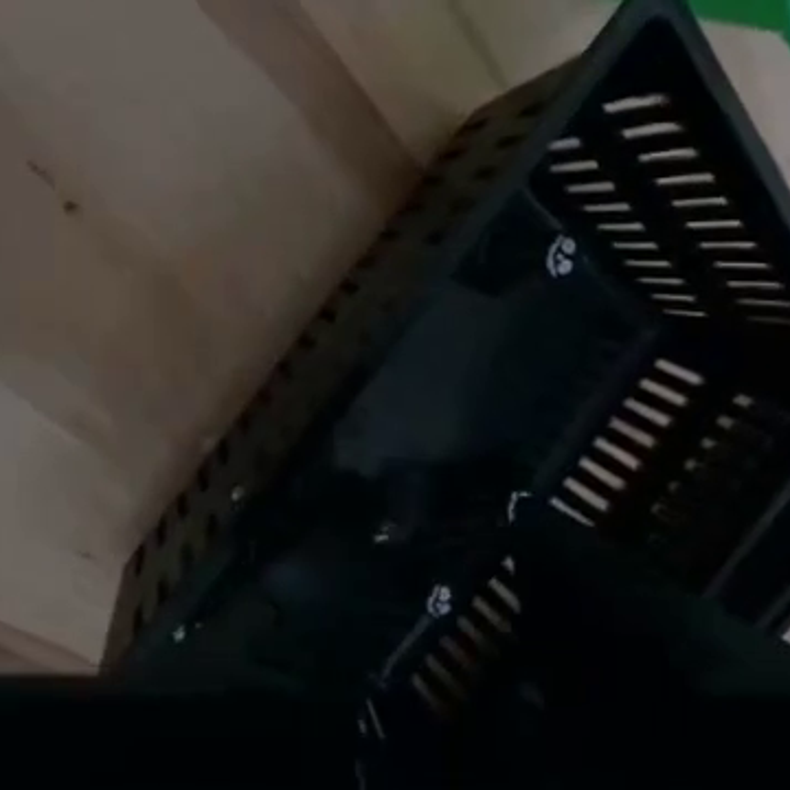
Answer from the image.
(1) As viewed from the wrist camera, by how much is the black bin at [591, 330] above or below the gripper's line?
Solution: up: 9mm
(2) The black bin at [591, 330] — how far ahead of the fingertips along the approach axis?
Solution: 77mm
(3) how far left-right is the black bin at [591, 330] relative to the hand
Solution: right: 43mm
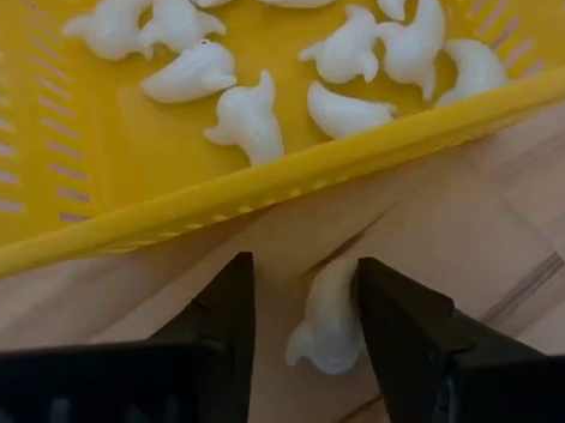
(4) As viewed from the wrist camera, by how much is the small white ghost trinket at [324, 318] above or below the gripper's line?
Solution: down: 3mm
(5) The dozen similar white ghosts at [246, 115] — how far ahead of the fingertips along the approach axis?
Solution: 8mm
(6) how far left-right is the dozen similar white ghosts at [246, 115] relative to the hand
Solution: left: 22mm
